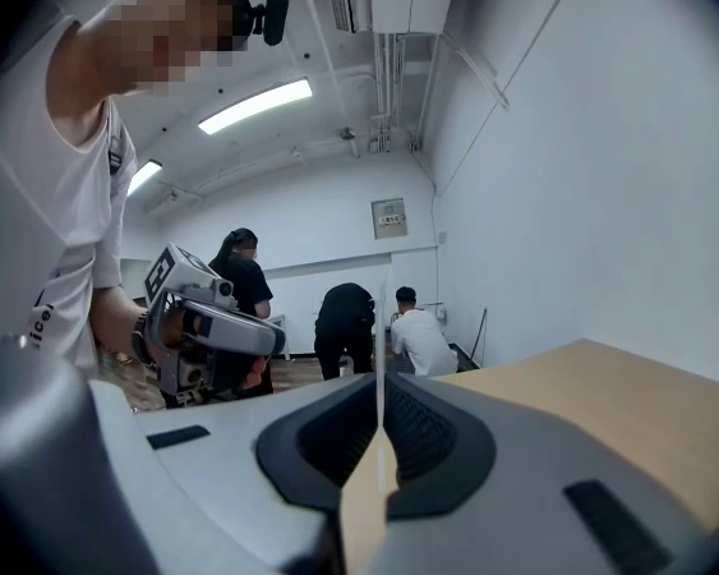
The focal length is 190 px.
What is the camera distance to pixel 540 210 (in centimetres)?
65.8

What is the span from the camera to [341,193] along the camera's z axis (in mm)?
2506

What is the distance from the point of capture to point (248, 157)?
2307 mm

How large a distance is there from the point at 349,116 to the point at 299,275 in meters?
2.21

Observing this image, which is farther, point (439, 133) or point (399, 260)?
point (399, 260)

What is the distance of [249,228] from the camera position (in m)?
2.79

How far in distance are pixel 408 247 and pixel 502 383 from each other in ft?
7.03

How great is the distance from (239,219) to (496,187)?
3.40 m

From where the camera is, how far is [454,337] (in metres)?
2.21

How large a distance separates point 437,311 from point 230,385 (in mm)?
2510

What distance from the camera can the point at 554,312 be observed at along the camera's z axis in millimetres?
664

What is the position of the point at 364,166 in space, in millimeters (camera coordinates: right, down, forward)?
(47, -1683, 2426)

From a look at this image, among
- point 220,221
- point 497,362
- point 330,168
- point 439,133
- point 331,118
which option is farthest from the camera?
point 220,221

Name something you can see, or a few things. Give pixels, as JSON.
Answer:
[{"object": "card", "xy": [383, 322]}]

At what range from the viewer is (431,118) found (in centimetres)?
163.7

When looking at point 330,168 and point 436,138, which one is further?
point 330,168

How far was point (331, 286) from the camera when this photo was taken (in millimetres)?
2683

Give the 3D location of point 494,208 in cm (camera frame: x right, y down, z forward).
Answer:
(90.6, -53.3, 106.3)
